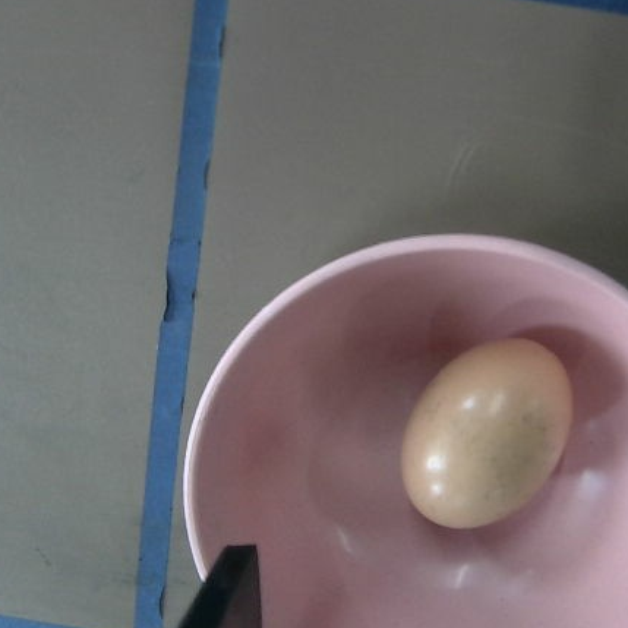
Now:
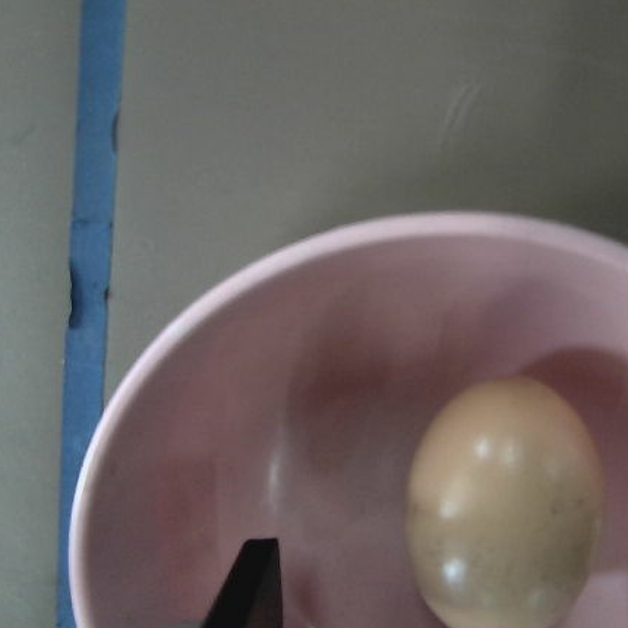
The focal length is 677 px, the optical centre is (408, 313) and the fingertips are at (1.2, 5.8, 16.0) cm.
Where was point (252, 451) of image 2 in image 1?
[304, 405]
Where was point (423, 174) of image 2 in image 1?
[436, 207]
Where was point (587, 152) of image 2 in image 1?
[560, 192]
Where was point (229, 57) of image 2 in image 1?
[293, 122]
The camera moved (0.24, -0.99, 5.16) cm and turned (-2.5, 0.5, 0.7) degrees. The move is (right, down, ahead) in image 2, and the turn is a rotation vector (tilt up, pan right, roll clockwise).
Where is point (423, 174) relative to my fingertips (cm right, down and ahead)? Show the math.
In image 1: (436, 207)
Lens distortion: small
Without the rotation = (436, 207) rotated by (2.5, -0.5, -0.7) degrees = (429, 176)
Disparity in x = 429 - 423 = 6 px, too small to triangulate
Depth ≈ 15.5 cm
Right of the camera = (x - centre x) · depth / focal length = (423 - 408) · 15.5 / 677 = 0.3 cm
Down from the camera = (y - centre y) · depth / focal length = (174 - 313) · 15.5 / 677 = -3.2 cm
Offset = (right, down, depth) - fingertips = (0.3, -3.2, 15.5) - (1.2, 5.8, 16.0) = (-0.9, -9.0, -0.5) cm
Between the fingers? no
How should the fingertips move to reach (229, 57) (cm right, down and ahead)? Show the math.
In image 1: (293, 122)
Lens distortion: small
Without the rotation = (293, 122) rotated by (2.5, -0.5, -0.7) degrees = (283, 91)
Disparity in x = 283 - 229 = 54 px
Pixels from centre = 283 - 408 = -125 px
Depth = (focal length · move right - pixels from centre · move ahead) / disparity = (677 · 0.24 - (-125) · 5.16) / 54 = (162.48 - (-645)) / 54 = 807.48 / 54 = 15.0 cm
Right of the camera = (x - centre x) · depth / focal length = (229 - 408) · 15.0 / 677 = -4.0 cm
Down from the camera = (y - centre y) · depth / focal length = (57 - 313) · 15.0 / 677 = -5.7 cm
Offset = (right, down, depth) - fingertips = (-4.0, -5.7, 15.0) - (1.2, 5.8, 16.0) = (-5.2, -11.5, -1.0) cm
Between the fingers? no
